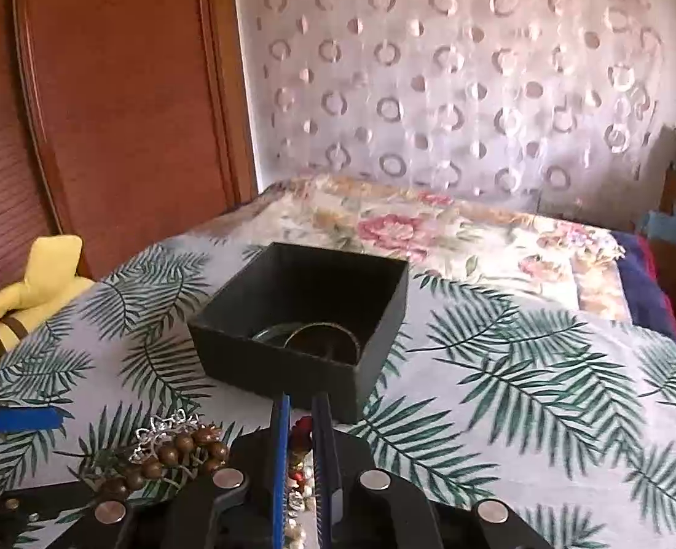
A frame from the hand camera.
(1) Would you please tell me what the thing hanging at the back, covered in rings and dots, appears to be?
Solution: It appears to be a pale, sheer curtain.
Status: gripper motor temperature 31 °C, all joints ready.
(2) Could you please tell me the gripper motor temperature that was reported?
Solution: 31 °C
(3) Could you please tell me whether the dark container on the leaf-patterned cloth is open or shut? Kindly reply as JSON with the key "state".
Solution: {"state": "open"}
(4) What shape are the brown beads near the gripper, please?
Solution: The brown beads are round.
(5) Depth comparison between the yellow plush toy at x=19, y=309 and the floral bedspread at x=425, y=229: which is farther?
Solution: floral bedspread
